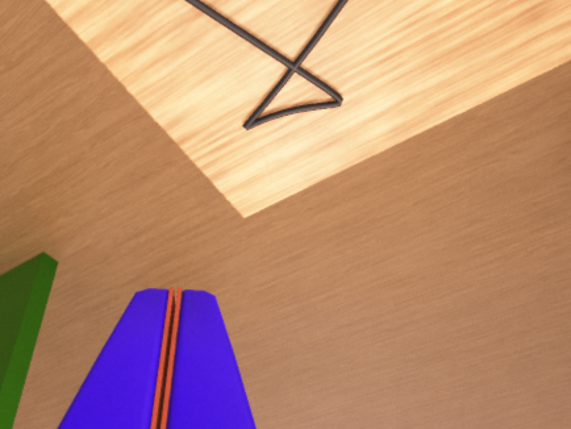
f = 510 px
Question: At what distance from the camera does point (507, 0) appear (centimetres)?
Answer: I'd estimate 33 centimetres.

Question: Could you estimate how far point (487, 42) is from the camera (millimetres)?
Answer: It's roughly 353 millimetres from the lens.

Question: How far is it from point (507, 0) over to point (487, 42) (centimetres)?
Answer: Close to 3 centimetres.

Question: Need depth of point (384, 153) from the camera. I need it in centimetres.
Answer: Around 151 centimetres.

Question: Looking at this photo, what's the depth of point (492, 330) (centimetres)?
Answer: About 223 centimetres from the camera.

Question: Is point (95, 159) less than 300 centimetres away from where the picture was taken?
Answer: yes

